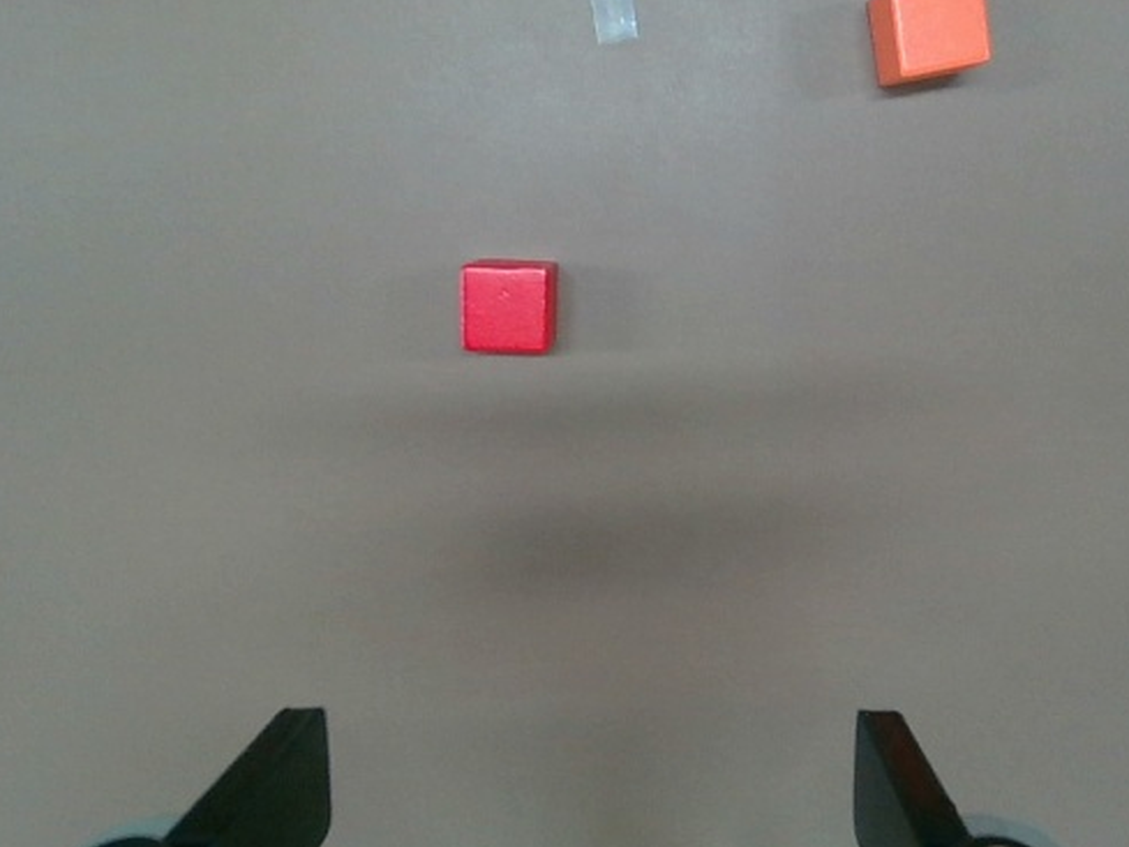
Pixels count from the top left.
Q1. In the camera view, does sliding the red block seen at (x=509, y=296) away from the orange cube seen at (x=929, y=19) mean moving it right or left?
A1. Left

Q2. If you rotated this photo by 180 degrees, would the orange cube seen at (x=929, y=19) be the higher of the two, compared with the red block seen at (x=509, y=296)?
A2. No

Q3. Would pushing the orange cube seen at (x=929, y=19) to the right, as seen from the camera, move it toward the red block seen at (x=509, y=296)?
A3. No

